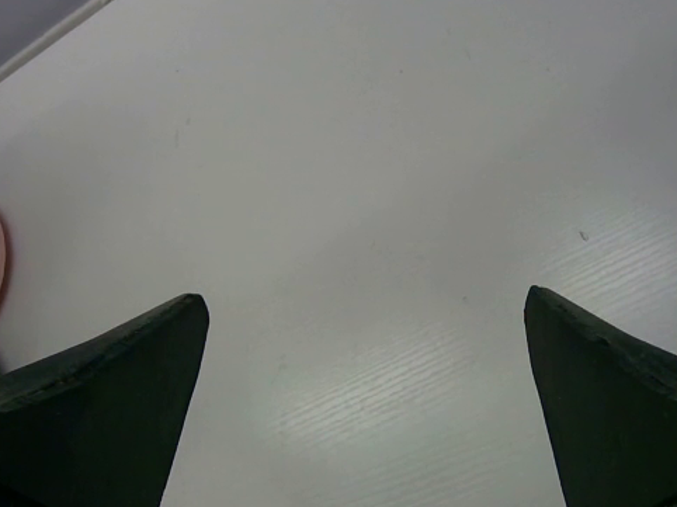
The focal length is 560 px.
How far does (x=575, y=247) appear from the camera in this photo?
1.178 ft

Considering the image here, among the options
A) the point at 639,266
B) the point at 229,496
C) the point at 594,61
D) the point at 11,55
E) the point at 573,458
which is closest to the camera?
the point at 573,458

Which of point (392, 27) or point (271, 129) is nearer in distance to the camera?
point (392, 27)

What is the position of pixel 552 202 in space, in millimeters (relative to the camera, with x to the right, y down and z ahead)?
(147, -35, 371)

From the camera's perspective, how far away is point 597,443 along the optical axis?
0.320 ft

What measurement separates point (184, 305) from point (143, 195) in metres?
0.42

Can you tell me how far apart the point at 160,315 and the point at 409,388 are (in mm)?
289

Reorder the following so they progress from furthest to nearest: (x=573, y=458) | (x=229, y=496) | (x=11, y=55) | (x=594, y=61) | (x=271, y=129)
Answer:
(x=11, y=55) → (x=271, y=129) → (x=229, y=496) → (x=594, y=61) → (x=573, y=458)

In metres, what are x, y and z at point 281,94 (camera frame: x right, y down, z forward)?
(-0.049, -0.138, 0.484)

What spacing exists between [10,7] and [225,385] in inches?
19.11

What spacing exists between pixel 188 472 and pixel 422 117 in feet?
1.09

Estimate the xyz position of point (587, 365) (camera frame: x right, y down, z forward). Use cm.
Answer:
(4.7, 2.1, 10.2)

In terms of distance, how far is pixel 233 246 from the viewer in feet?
1.55

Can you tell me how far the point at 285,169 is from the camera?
1.532 ft

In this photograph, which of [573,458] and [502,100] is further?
[502,100]

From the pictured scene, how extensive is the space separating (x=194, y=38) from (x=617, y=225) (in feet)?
1.38

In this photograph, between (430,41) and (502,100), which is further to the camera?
(430,41)

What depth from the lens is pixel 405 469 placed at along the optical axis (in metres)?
0.38

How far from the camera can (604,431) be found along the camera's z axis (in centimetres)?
9.4

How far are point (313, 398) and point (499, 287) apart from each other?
0.521ft

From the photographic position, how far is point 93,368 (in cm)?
9.7

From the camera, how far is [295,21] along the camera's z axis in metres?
0.49

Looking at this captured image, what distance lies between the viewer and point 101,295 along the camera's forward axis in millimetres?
524
